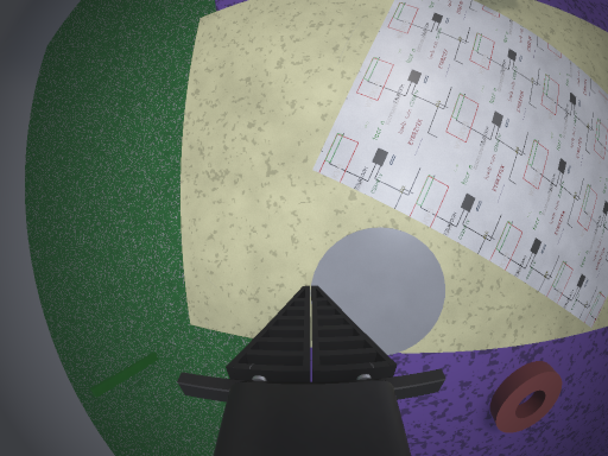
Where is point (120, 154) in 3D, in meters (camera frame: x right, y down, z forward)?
(-1.210, -0.482, 1.349)

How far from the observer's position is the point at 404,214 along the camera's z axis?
16.2 centimetres

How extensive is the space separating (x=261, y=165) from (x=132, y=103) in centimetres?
175.8

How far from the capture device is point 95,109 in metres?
1.451

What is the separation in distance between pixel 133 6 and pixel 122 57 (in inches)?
26.96

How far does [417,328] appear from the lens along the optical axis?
16.0 cm

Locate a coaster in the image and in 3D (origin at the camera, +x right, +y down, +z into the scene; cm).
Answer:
(385, 285), at (5.5, 3.9, 16.4)

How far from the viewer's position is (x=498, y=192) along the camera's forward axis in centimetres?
14.2

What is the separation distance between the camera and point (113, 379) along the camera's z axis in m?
1.002

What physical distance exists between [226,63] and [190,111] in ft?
0.177

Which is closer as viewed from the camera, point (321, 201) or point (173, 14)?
point (321, 201)

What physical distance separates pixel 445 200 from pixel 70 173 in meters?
2.653

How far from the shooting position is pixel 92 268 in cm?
153.6

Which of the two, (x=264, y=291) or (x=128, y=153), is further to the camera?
(x=128, y=153)

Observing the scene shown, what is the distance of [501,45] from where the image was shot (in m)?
0.126

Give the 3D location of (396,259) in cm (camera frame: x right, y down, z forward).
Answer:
(6.1, 2.1, 16.1)

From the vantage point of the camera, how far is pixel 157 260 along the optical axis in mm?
1291

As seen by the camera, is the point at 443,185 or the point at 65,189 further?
the point at 65,189
